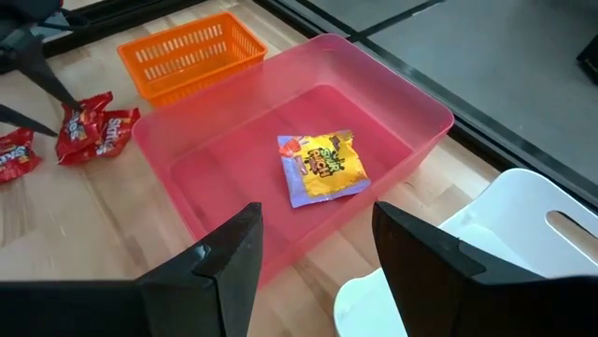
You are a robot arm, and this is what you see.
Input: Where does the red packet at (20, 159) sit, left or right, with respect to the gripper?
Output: left
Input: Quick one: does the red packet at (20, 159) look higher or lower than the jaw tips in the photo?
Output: higher
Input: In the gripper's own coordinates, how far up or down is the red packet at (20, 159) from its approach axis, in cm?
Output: 5.2 centimetres down
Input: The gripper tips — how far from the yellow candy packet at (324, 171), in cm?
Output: 20.4 centimetres
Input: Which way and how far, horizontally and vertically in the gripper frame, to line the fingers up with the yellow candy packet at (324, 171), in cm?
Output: 1.7 centimetres to the right / 5.9 centimetres down
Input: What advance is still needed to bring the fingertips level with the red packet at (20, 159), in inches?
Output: 8.3 inches
